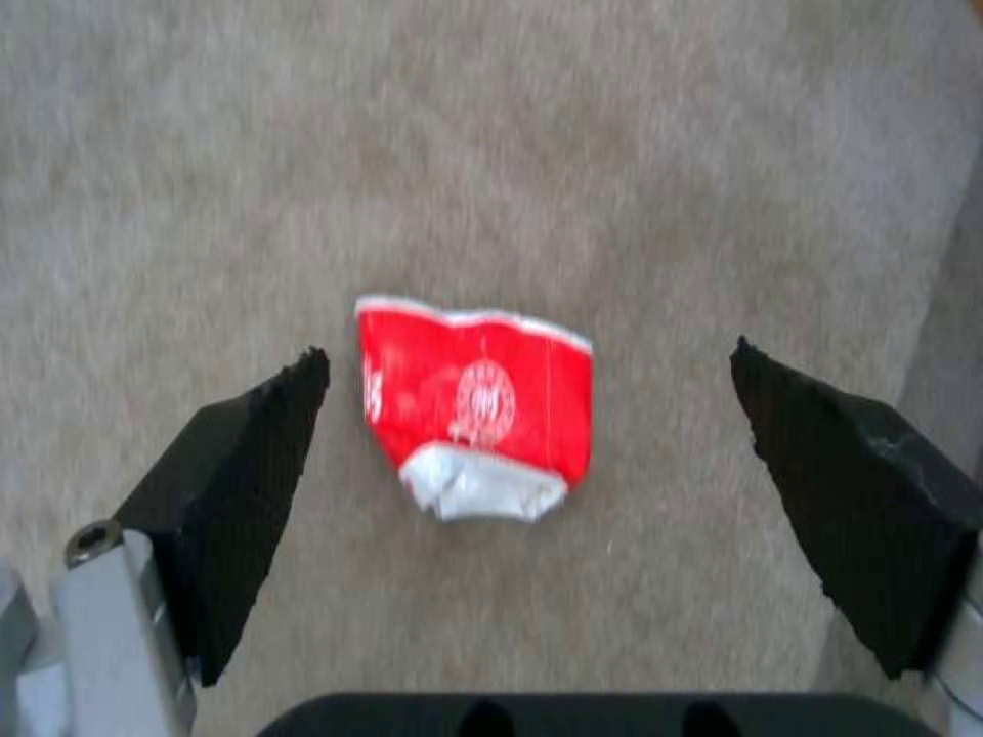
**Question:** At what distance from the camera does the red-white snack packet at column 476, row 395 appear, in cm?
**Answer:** 31.0 centimetres

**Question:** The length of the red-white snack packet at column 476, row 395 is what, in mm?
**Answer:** 148 millimetres

